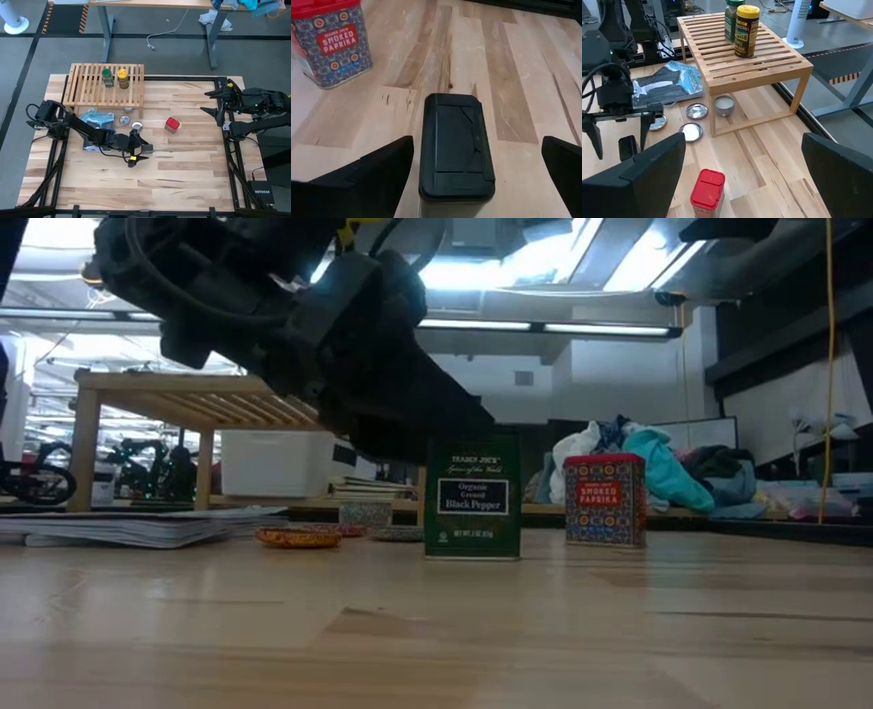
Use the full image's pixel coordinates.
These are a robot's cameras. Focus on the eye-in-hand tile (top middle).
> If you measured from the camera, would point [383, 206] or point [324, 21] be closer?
Point [383, 206]
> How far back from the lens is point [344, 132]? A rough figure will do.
19 cm
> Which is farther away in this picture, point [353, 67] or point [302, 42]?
Point [353, 67]
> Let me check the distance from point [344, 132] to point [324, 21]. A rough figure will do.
10 cm
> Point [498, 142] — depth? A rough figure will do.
20 cm
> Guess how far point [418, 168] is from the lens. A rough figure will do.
17 cm
